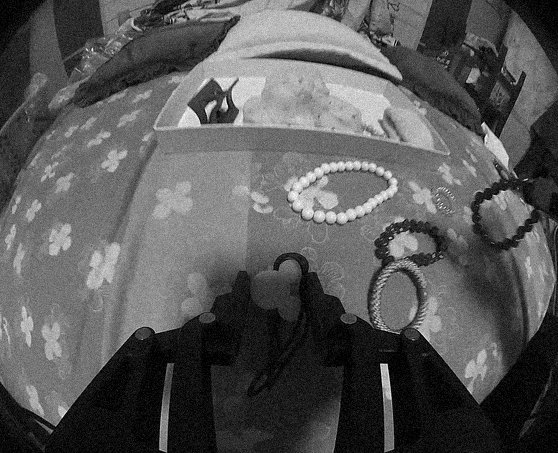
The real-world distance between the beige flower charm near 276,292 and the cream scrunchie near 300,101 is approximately 19.8 cm.
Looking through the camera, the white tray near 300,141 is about 18.9 cm away.
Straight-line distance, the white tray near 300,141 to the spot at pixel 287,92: 7.1 cm.
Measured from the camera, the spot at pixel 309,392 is 10.5 cm away.
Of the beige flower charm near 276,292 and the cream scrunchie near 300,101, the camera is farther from the cream scrunchie.
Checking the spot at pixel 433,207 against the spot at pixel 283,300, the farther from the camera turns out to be the spot at pixel 433,207.
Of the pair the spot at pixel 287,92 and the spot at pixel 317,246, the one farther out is the spot at pixel 287,92.
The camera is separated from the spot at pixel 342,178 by 19.3 cm.
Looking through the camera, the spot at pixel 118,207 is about 15.7 cm away.
